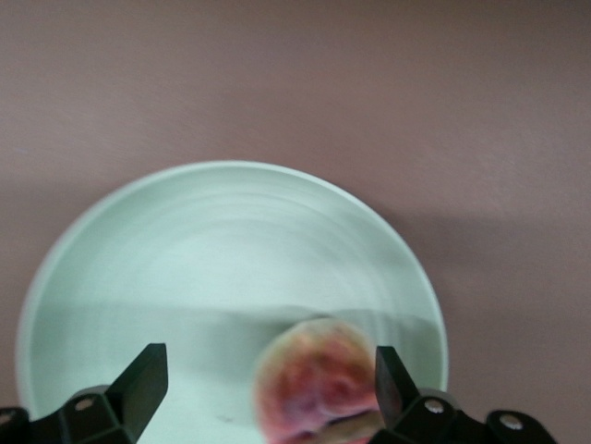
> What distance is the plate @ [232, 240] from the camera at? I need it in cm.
20.6 cm
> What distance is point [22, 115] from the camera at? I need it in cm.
20.1 cm
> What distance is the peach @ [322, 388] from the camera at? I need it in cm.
16.1 cm
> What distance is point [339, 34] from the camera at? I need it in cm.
20.0 cm
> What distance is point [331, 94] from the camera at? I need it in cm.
20.3 cm
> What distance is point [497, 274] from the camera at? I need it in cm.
21.4 cm
